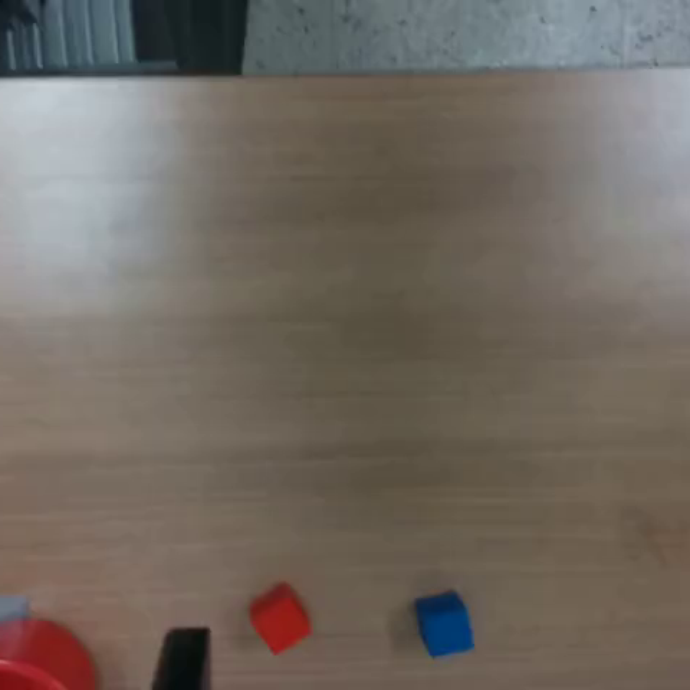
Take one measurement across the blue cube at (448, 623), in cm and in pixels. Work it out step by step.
True size ≈ 2.8 cm
Edges: (421, 629), (469, 619)
Size in the image = sqrt((469 - 421)^2 + (629 - 619)^2) = 49 px
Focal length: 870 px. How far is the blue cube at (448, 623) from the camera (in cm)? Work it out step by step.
Distance from the camera = focal length * true size / size in the image = 870 * 2.8 / 49 = 49.7 cm
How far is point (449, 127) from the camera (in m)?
0.501
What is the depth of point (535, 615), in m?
0.531
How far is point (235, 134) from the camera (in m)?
0.494
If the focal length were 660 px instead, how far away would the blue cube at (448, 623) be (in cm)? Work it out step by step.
Distance from the camera = focal length * true size / size in the image = 660 * 2.8 / 49 = 37.7 cm
